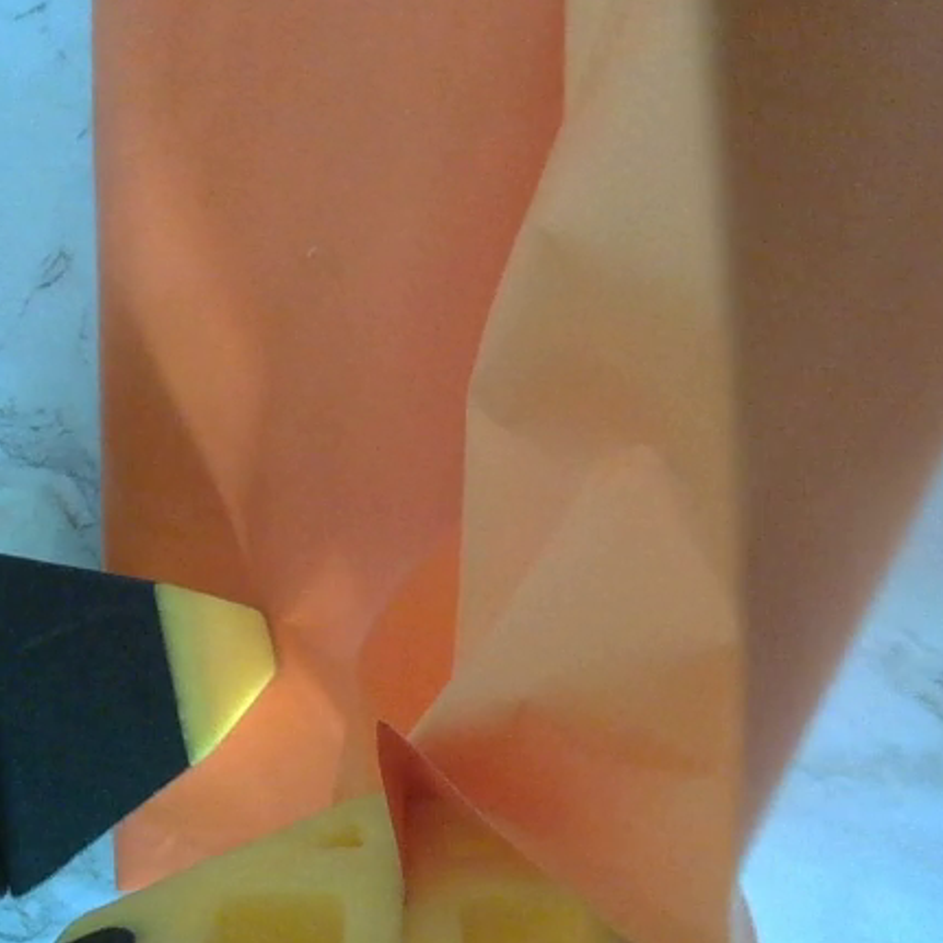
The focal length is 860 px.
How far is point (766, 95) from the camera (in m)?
0.151
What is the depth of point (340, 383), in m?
0.193
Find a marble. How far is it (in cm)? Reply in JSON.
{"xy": [920, 876], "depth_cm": 15.5}
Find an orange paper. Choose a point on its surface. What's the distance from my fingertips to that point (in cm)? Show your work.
Where the fingertips would meet: pixel (403, 844), depth ≈ 9.3 cm
Orange paper: pixel (390, 357), depth ≈ 18.9 cm
Forward = object depth − fingertip depth = 18.9 − 9.3 = 9.6 cm
Right of the fingertips ≈ -0.2 cm
Down from the fingertips ≈ -7.0 cm
Total distance = √(forward² + right² + down²) = √(9.6² + (-0.2)² + (-7.0)²) = 11.9 cm
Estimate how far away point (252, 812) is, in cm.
20.4
